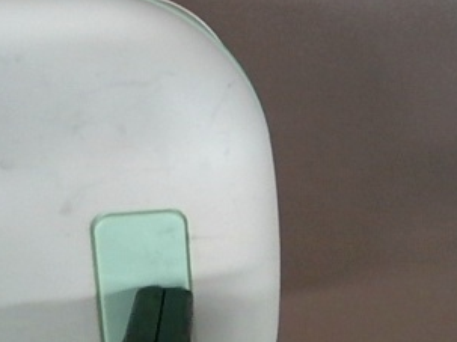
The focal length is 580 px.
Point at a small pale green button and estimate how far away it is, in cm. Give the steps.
Position in the image: (141, 247)
Edges: (96, 281), (189, 272)
Apparent size = √((189 − 96)² + (281 − 272)²) = 93 px
Real size ≈ 2.5 cm
Depth = focal length × real size / apparent size = 580 × 2.5 / 93 = 15.6 cm
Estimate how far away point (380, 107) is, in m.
0.333
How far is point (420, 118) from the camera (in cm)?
33.5
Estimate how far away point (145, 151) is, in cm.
14.8
